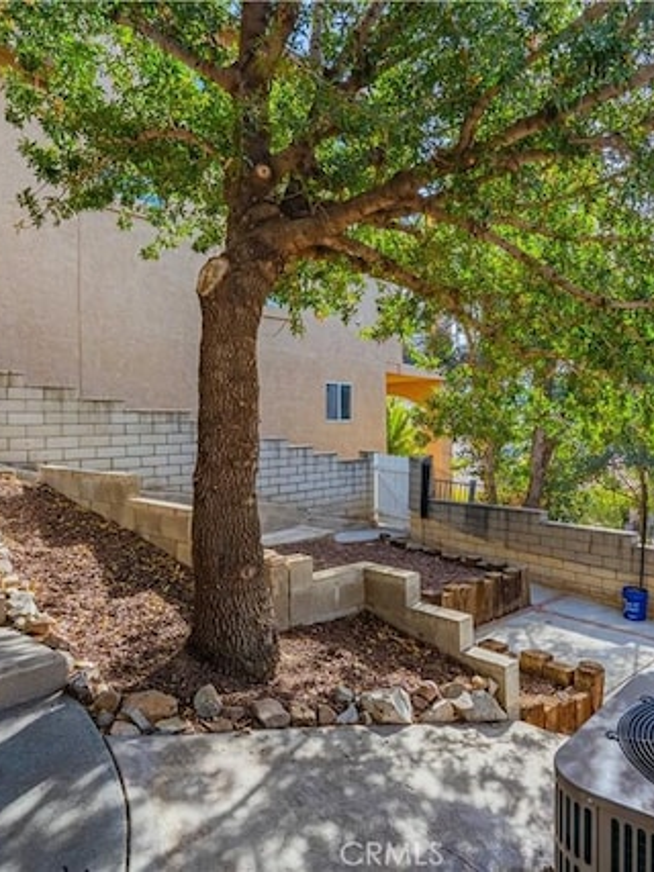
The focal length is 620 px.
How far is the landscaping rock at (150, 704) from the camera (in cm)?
321.0
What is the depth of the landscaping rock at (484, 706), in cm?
388.3
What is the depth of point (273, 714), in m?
3.35
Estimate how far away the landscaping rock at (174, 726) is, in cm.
311.7
